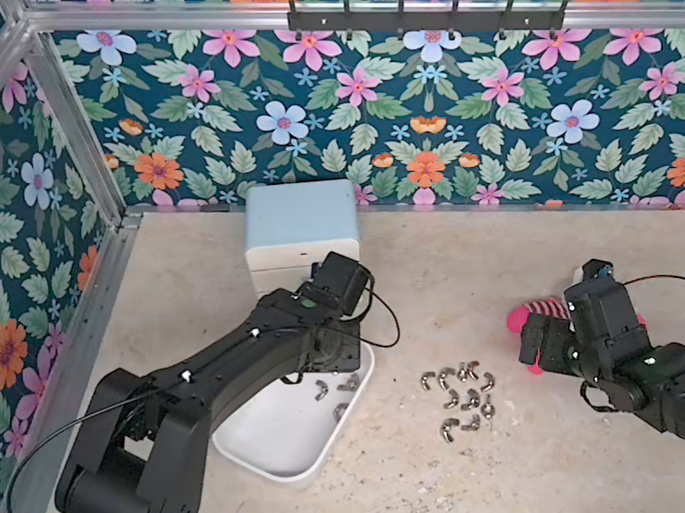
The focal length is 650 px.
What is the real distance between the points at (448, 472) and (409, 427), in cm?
8.6
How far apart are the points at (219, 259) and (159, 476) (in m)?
0.712
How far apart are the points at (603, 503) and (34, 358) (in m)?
0.885
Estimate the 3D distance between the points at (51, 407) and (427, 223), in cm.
70.4
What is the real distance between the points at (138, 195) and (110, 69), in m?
0.278
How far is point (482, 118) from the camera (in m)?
1.115
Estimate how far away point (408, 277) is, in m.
1.128
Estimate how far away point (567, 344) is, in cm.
78.5
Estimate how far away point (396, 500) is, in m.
0.883
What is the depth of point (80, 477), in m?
0.500
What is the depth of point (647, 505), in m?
0.881
